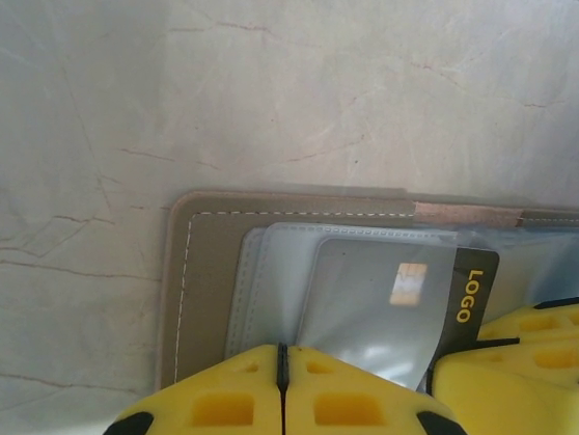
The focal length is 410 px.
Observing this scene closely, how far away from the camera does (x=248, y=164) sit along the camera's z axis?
80 mm

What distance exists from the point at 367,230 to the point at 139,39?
0.062 m

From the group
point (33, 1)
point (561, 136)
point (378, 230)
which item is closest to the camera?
point (33, 1)

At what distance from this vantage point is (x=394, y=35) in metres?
0.085

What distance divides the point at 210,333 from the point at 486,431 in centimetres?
7.3

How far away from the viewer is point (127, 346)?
8.2 centimetres

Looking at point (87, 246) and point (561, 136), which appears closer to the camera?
point (87, 246)

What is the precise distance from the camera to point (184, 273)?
0.081 m

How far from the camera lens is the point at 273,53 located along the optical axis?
0.245ft

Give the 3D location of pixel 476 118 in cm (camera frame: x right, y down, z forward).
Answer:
(4.8, -2.5, 10.4)

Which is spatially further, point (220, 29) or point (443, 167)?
point (443, 167)

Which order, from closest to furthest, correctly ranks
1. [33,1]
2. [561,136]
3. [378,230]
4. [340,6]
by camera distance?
[33,1]
[340,6]
[378,230]
[561,136]

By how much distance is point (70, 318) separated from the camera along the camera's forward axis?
2.94 inches

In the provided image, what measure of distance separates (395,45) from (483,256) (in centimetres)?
6.1

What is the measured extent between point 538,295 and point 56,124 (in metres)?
0.146

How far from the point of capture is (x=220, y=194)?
7.9 centimetres

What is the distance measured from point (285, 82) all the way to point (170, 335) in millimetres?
57

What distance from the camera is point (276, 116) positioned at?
79mm

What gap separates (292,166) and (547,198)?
0.093 m

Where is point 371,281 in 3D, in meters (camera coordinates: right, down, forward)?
(0.020, 0.016, 0.100)

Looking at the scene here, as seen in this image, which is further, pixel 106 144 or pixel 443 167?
pixel 443 167

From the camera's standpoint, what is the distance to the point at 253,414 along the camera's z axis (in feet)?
0.206

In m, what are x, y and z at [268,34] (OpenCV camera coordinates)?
(-0.004, -0.033, 0.073)
